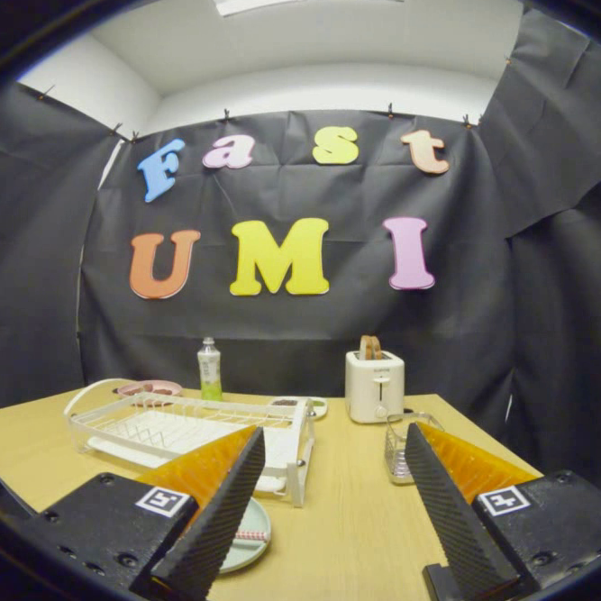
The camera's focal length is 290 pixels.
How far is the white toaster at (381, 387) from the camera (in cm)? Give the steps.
Actual size ≈ 13.4 cm
Endpoints: (345, 387), (404, 387)
Apparent size = 404 − 345 = 59 px
Distance from the camera = focal length × actual size / apparent size = 290 × 13.4 / 59 = 65.9 cm
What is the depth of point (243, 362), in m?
0.944
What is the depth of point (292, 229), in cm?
99.5
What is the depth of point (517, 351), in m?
0.964
